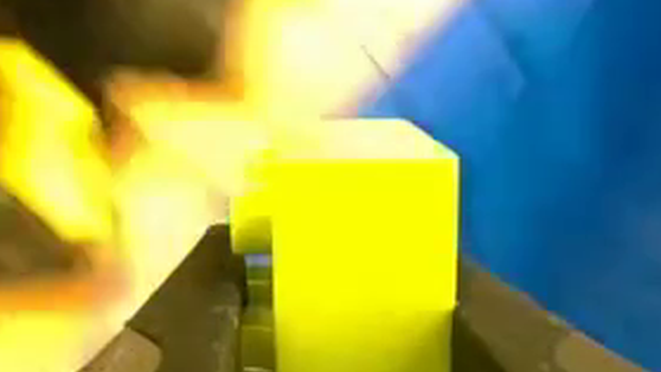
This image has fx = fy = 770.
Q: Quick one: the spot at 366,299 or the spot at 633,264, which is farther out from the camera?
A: The spot at 633,264.
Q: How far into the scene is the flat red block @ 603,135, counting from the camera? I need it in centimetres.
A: Not in frame.
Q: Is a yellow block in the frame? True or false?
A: True.
